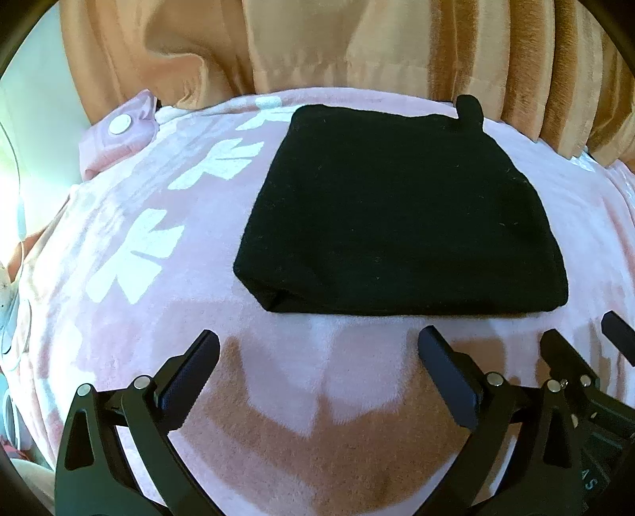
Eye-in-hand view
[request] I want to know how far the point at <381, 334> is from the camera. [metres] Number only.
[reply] 0.113
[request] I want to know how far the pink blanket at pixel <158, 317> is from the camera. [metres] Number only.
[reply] 0.128
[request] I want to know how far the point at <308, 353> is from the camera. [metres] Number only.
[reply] 0.112
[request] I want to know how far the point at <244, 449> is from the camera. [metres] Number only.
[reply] 0.082
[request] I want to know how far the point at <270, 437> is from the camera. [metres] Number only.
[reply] 0.087
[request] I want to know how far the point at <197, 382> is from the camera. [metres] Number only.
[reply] 0.084
